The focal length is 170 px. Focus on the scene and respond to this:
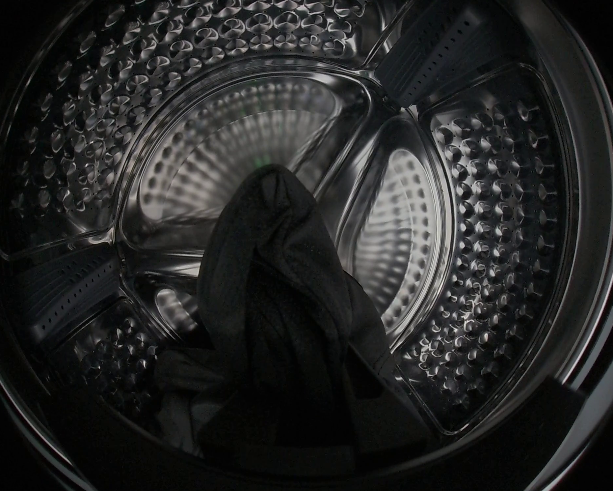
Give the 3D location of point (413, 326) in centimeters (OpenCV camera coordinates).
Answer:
(17.3, 13.2, 23.4)

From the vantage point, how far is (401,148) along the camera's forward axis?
0.18 metres

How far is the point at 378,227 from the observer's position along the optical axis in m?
0.20

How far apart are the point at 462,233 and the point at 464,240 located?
0.01m

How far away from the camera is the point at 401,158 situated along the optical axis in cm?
18.5

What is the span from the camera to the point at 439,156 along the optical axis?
181 mm

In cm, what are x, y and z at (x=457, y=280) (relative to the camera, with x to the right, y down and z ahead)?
(21.6, 5.0, 19.1)

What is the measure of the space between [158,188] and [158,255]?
3.35 inches

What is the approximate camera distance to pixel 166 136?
150mm

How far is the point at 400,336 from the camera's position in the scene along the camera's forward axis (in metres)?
0.24

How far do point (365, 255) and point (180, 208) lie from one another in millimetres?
229

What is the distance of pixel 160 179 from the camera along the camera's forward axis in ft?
0.55

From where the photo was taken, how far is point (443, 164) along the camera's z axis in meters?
0.18

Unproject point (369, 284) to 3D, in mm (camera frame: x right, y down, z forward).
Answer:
(84, 52, 218)

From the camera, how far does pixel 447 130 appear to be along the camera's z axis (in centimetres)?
15.7
